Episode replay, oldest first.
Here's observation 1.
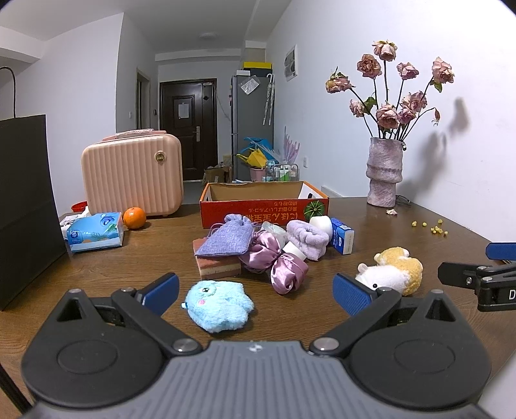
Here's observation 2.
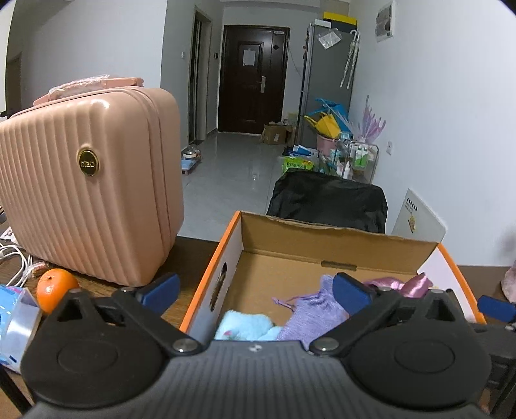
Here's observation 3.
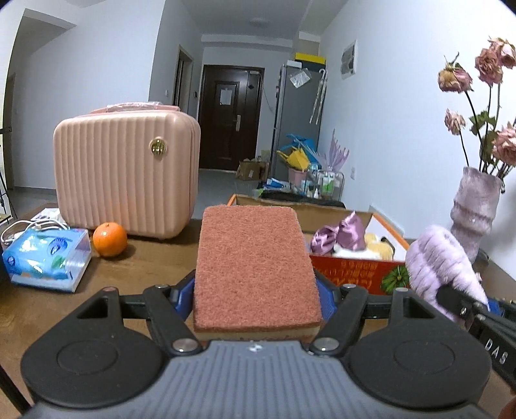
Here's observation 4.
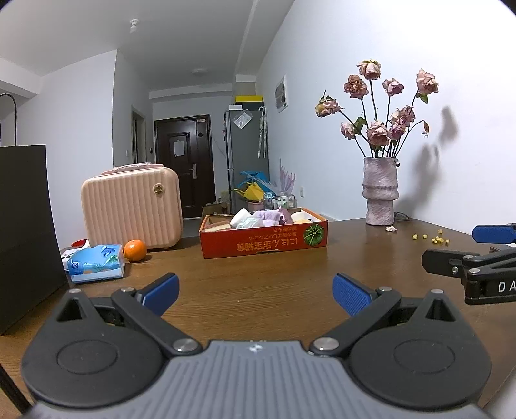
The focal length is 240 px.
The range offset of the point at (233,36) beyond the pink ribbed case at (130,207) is 182.7 cm.
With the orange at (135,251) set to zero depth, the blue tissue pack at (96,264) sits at -12.5 cm.
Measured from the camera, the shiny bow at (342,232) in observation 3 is 38.3 cm away.
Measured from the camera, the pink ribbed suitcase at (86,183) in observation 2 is 18.9 cm away.
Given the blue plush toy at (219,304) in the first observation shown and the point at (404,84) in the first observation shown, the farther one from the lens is the point at (404,84) in the first observation shown.
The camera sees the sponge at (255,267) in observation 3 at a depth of 13.3 cm.
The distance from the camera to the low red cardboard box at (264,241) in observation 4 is 59.5 cm.
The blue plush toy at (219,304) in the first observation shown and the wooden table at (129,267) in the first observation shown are 23.7 cm apart.
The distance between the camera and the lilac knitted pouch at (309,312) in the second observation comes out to 21.4 cm.
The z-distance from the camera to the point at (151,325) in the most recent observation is 6.7 cm.
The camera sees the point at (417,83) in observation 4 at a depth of 53.6 cm.
